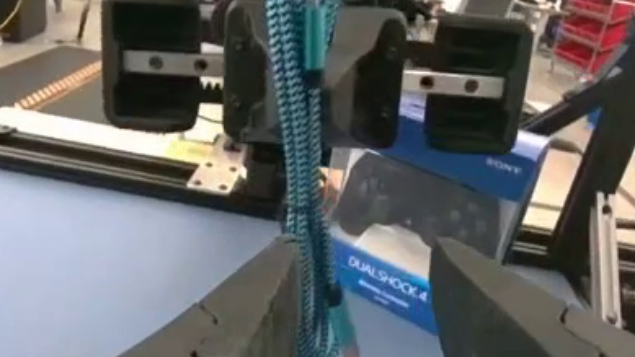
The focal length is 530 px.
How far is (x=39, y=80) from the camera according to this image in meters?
3.075

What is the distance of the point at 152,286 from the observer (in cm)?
45.8

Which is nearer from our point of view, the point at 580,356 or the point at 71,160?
the point at 580,356

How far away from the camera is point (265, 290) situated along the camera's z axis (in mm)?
79

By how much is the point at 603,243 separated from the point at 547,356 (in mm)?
539

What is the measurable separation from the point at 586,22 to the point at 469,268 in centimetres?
470.4

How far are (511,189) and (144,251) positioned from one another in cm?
33.0

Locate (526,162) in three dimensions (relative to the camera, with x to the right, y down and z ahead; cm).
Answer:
(15.8, -1.2, 39.9)

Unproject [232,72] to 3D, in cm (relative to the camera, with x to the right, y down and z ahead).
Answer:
(-3.5, -4.3, 21.5)

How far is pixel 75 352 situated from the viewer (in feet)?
1.238

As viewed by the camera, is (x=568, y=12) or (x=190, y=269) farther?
(x=568, y=12)

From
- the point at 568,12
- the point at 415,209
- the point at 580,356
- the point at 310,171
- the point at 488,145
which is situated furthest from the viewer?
the point at 568,12

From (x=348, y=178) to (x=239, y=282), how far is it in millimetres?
401

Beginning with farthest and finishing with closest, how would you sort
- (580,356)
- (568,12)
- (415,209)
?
(568,12) → (415,209) → (580,356)

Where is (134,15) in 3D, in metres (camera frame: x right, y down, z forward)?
(-0.078, -0.070, 0.224)

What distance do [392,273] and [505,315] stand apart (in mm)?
398

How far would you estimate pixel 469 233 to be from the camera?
43.4cm

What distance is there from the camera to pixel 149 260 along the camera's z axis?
0.489 meters

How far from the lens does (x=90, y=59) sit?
3575 millimetres

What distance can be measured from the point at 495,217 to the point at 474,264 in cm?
35.2

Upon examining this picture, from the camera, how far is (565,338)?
0.065 m

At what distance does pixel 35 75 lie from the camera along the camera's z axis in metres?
3.146

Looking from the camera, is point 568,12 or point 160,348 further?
point 568,12
